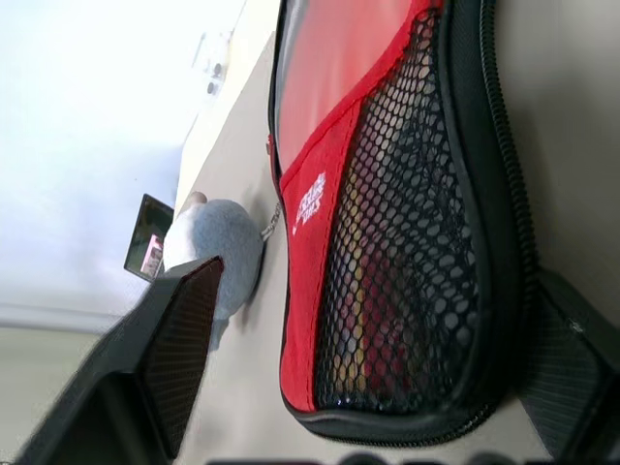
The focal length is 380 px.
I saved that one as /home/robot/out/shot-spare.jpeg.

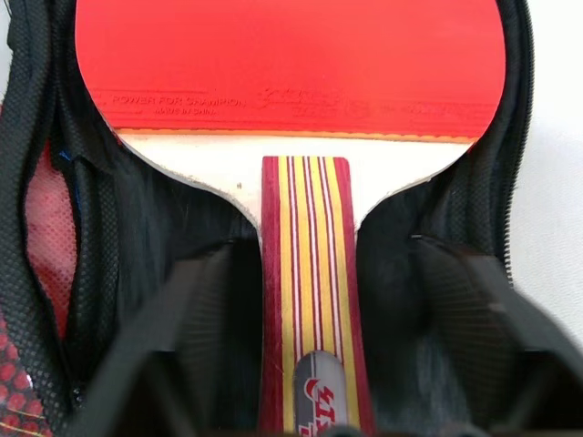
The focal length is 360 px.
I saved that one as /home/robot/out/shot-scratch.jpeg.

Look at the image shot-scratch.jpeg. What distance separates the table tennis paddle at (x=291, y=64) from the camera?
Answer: 12 centimetres
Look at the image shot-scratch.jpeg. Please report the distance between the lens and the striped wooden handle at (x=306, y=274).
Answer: 9 centimetres
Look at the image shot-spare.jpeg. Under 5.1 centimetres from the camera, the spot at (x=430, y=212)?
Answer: No
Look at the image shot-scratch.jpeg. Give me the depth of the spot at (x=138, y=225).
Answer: 11 centimetres
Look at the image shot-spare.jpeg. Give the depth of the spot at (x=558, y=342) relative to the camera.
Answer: 7 centimetres
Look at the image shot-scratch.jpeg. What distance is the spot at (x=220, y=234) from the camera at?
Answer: 11 centimetres
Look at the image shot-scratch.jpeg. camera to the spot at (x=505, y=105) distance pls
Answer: 13 centimetres
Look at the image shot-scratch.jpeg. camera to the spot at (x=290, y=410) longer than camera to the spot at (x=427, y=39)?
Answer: No
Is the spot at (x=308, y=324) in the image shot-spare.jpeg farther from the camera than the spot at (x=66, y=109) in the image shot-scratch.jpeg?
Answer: Yes
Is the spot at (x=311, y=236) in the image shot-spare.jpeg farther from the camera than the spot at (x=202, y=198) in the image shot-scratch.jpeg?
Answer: Yes
